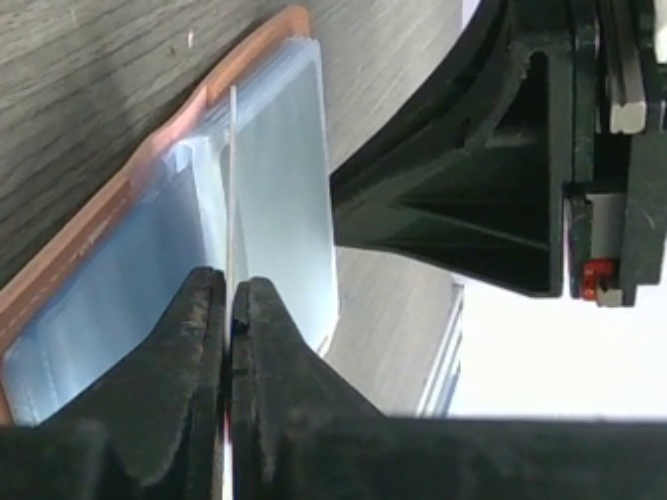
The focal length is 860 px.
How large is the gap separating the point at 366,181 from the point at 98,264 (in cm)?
12.1

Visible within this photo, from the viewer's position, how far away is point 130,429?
0.079 m

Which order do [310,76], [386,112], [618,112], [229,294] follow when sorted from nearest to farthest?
[229,294] < [618,112] < [310,76] < [386,112]

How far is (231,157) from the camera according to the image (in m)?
0.193

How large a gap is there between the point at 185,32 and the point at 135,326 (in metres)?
0.067

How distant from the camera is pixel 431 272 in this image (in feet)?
1.764

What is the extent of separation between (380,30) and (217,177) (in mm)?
183

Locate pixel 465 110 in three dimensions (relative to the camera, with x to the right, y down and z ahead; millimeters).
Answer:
(34, -37, 227)

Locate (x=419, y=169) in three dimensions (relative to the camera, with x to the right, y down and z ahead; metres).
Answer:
(0.023, -0.023, 0.241)

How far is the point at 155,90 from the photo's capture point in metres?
0.177

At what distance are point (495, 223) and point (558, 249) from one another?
2.0 centimetres

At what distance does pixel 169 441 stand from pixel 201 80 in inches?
5.35

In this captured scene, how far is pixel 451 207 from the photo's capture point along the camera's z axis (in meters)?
0.255

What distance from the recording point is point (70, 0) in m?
0.144

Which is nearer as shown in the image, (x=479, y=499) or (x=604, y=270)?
(x=479, y=499)

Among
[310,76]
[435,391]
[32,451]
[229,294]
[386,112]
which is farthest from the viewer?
[435,391]

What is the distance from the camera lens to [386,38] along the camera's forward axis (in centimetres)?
35.7

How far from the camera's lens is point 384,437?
35 mm

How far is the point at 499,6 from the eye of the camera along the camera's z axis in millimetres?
224

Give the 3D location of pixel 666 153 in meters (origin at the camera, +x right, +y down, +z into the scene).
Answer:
(0.073, -0.022, 0.198)

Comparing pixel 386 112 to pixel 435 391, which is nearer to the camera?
pixel 386 112

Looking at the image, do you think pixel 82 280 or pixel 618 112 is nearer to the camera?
pixel 82 280

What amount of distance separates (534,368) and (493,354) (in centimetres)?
3.2
